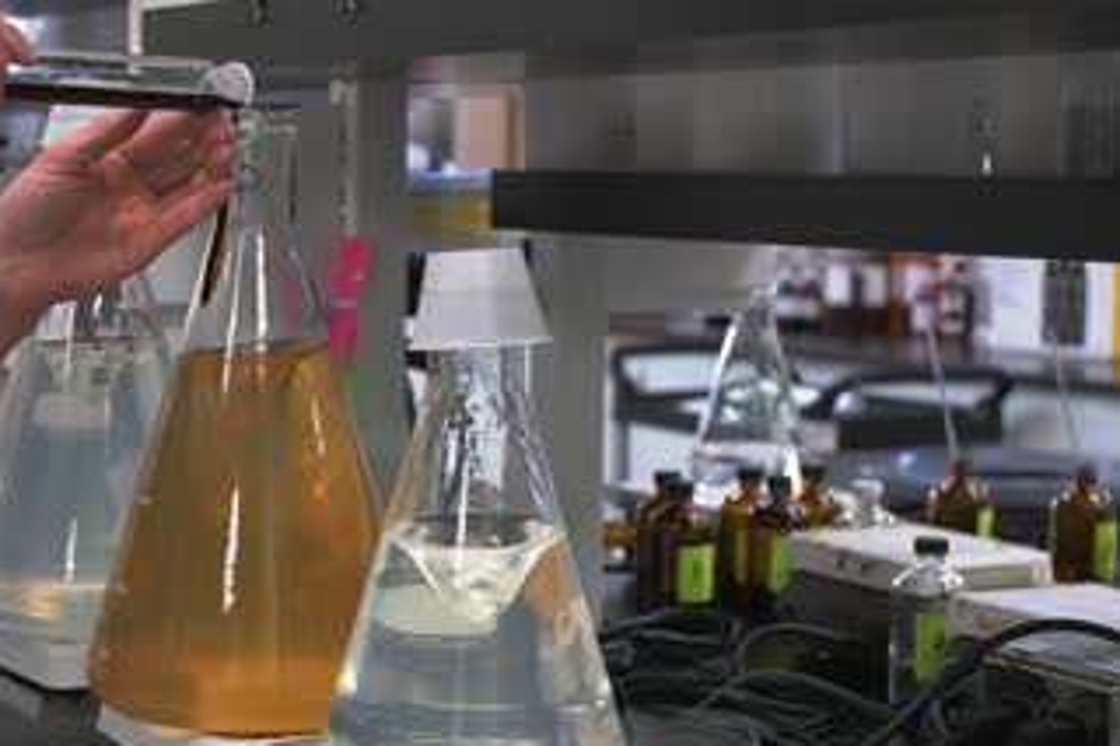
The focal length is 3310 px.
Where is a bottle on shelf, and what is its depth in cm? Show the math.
Location: (922, 618)
Edge pixels: (901, 702), (936, 537)
Span in the image = √((936 - 901)² + (702 - 537)²) = 169 px
Real span ≈ 13.0 cm
Depth = focal length · real span / span in the image = 3310 · 13.0 / 169 = 254.6 cm
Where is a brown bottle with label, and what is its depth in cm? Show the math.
Location: (771, 544)
Edge pixels: (761, 614), (785, 478)
Span in the image = √((785 - 761)² + (614 - 478)²) = 138 px
Real span ≈ 12.4 cm
Depth = focal length · real span / span in the image = 3310 · 12.4 / 138 = 297.4 cm
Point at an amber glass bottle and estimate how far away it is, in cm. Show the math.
Location: (736, 537)
Edge pixels: (726, 604), (747, 471)
Span in the image = √((747 - 726)² + (604 - 471)²) = 135 px
Real span ≈ 12.2 cm
Depth = focal length · real span / span in the image = 3310 · 12.2 / 135 = 299.1 cm
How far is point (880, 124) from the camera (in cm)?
265.4
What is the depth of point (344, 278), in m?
2.806
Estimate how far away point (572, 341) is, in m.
2.983
